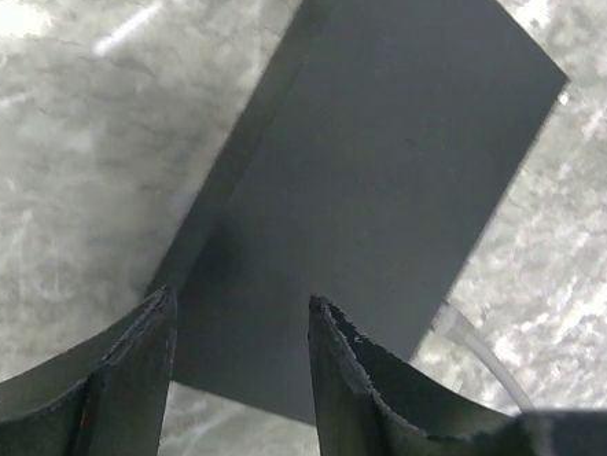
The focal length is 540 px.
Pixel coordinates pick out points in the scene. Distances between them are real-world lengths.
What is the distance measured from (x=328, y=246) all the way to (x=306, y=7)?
0.250 feet

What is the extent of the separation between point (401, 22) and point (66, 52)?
10.0 cm

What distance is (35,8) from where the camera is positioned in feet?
0.468

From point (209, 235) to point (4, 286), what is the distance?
65 mm

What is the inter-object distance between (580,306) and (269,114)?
0.217 m

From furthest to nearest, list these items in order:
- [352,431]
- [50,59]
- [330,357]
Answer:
[50,59], [330,357], [352,431]

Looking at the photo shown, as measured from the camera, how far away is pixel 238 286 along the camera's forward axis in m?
0.165

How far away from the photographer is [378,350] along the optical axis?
10.3 cm

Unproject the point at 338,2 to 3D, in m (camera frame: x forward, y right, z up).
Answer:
(0.157, 0.010, 0.065)

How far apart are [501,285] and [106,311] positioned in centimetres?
17.9

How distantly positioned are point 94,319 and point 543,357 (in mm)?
229

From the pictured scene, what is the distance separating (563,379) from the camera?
301 mm

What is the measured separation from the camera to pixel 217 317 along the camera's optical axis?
164 mm

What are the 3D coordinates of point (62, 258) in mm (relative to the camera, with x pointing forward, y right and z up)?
(162, -75, -10)

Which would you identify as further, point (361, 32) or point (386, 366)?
point (361, 32)

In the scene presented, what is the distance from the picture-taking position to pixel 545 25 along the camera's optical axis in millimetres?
230

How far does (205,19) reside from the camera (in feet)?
0.541

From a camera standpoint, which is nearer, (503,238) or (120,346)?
(120,346)

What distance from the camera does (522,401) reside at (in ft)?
0.950

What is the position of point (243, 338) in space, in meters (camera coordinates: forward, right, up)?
(0.170, -0.019, -0.035)

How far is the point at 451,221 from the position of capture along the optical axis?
19.9 centimetres

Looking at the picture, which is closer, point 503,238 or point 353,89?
point 353,89

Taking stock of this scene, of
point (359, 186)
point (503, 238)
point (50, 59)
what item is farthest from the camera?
point (503, 238)
